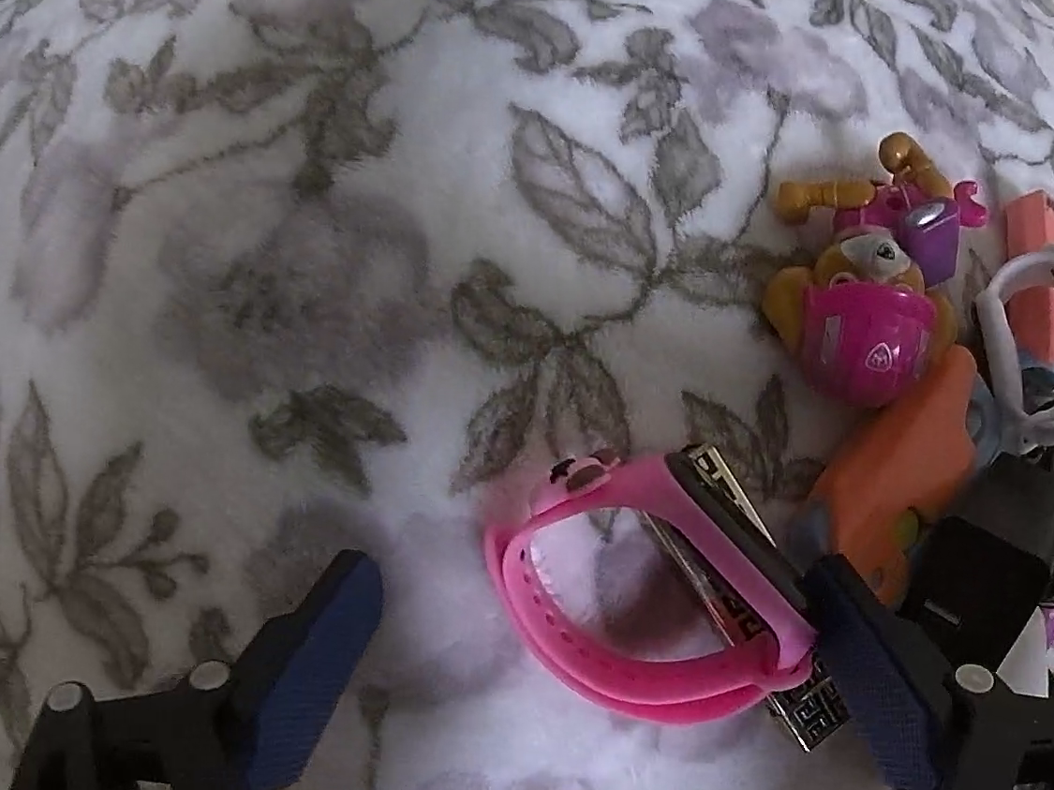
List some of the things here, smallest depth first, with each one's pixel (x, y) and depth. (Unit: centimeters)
pink wristband: [731, 680]; 10.0 cm
pink dog figurine: [863, 323]; 11.1 cm
orange toy: [900, 470]; 12.0 cm

